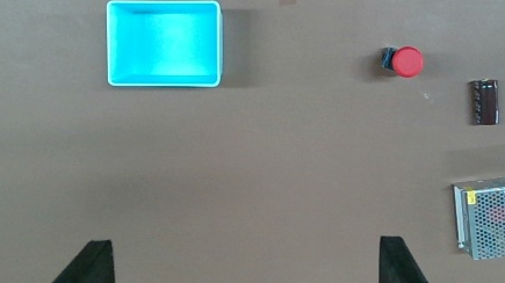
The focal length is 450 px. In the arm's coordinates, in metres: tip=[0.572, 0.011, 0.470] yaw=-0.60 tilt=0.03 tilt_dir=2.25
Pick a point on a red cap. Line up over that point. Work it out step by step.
Red cap: pixel (406, 62)
Spot straight below the gripper: (281, 96)
Error right in the image ≈ 0.158 m
Error up in the image ≈ 0.050 m
Image right, in the arm's axes = (cos(yaw), sin(yaw)) = (cos(-0.60), sin(-0.60)) = (0.825, -0.565)
Image up, in the arm's axes = (-sin(yaw), cos(yaw)) = (0.565, 0.825)
Move = error right × image right + error up × image up = 0.158 × (0.825, -0.565) + 0.050 × (0.565, 0.825) = (0.159, -0.048) m
Target = tip + move = (0.572, 0.011) + (0.159, -0.048) = (0.731, -0.037) m
Distance to move = √(0.159² + (-0.048)²) = 0.166 m
Lined up before the move (within 0.02 m)? 0.166 ≥ 0.02, so no
